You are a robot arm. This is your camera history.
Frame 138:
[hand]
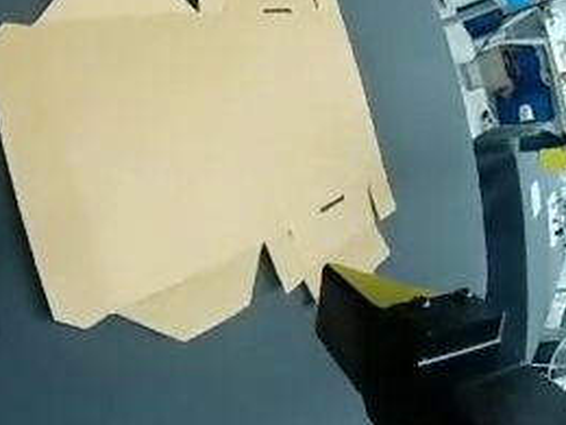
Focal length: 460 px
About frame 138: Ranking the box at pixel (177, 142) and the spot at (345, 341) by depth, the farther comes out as the box at pixel (177, 142).
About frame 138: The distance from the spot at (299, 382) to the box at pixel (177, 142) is 0.244m.
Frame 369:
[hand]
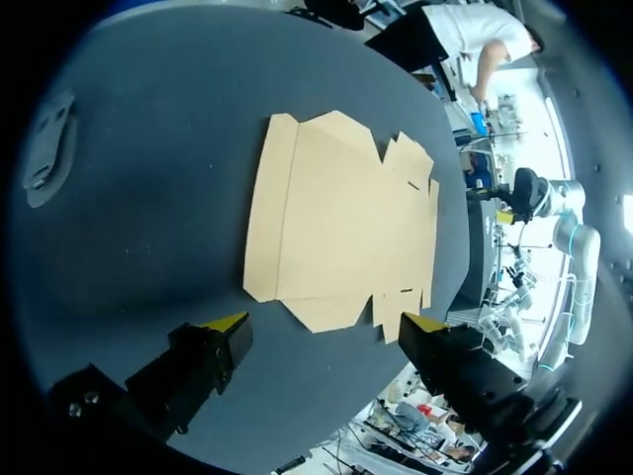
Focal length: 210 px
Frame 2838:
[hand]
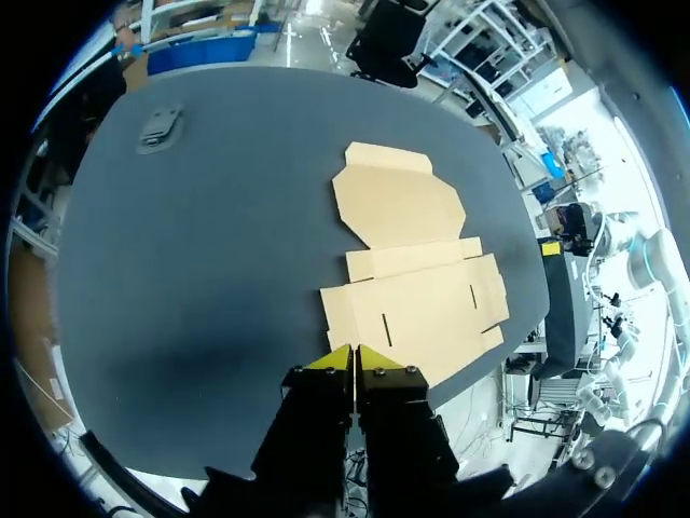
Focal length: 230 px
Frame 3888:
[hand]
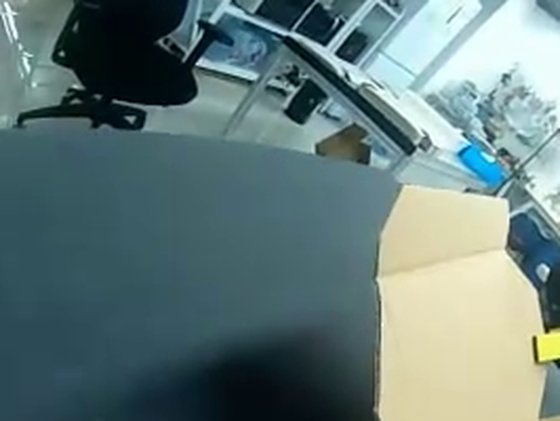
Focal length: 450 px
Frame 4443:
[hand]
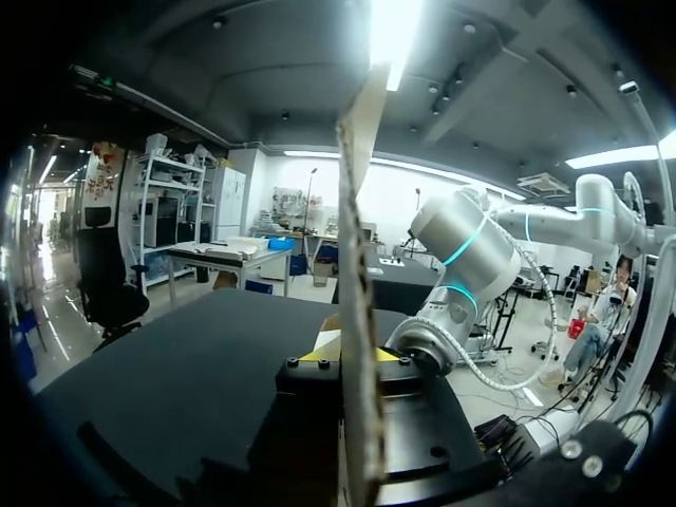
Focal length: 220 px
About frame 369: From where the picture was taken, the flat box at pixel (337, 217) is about 0.240m away.
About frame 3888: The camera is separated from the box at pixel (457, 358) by 0.208m.
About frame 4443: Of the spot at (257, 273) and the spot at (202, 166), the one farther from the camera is the spot at (257, 273).
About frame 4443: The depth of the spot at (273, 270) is 3.653m.
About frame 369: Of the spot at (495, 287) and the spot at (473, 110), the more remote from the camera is the spot at (495, 287).
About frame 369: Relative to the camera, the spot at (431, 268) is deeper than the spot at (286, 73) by 0.234m.
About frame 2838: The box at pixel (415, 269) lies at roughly 0.331m from the camera.
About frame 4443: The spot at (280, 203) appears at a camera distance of 4.748m.
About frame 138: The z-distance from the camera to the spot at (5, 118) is 0.220m.
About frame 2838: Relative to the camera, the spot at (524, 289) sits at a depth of 0.479m.
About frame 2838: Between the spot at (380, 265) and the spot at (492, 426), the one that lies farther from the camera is the spot at (492, 426).
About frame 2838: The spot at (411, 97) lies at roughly 0.482m from the camera.
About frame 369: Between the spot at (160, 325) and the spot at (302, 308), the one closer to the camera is the spot at (160, 325).
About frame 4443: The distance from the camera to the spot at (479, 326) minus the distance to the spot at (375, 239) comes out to -3.067m.
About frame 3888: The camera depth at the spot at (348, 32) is 3.383m.
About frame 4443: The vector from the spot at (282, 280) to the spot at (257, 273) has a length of 0.499m.
